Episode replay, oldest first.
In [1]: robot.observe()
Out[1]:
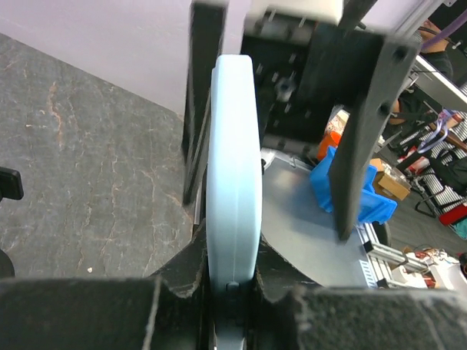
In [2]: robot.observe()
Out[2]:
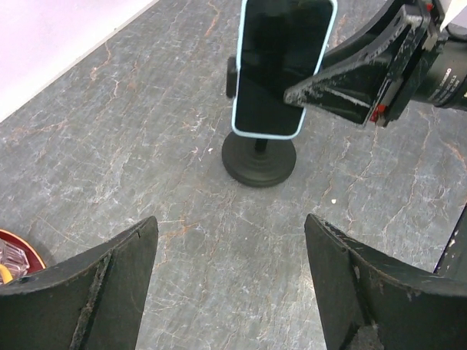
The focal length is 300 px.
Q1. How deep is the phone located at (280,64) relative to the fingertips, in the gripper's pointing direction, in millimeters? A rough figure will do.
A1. The phone located at (280,64) is 180 mm ahead.

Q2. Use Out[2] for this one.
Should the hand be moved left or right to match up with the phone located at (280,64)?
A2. Looks like right.

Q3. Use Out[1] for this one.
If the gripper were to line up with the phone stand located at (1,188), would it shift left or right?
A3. I'd say left.

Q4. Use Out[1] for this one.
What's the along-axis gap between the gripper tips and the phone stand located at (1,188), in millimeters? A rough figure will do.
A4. Approx. 83 mm.

